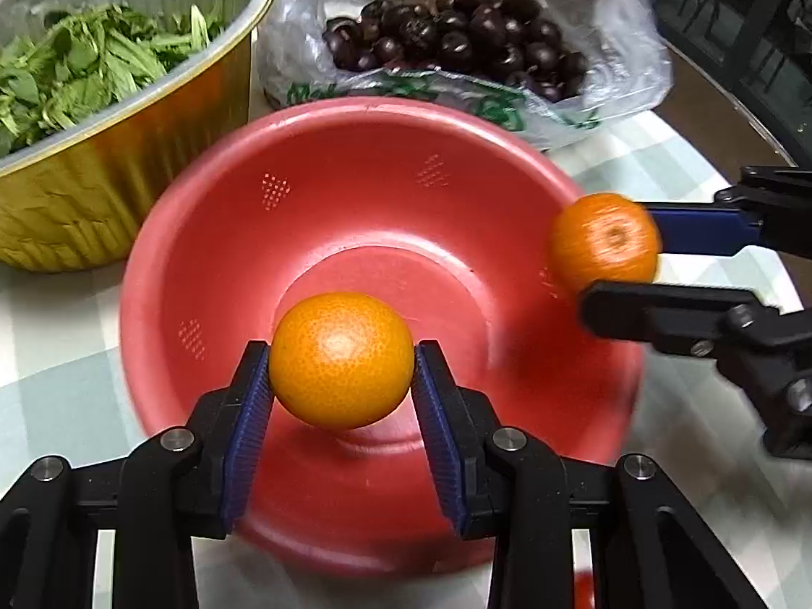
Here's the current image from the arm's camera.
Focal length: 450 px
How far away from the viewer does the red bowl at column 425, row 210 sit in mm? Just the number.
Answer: 222
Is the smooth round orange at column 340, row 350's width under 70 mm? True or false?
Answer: True
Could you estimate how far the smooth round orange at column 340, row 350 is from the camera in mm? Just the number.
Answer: 101
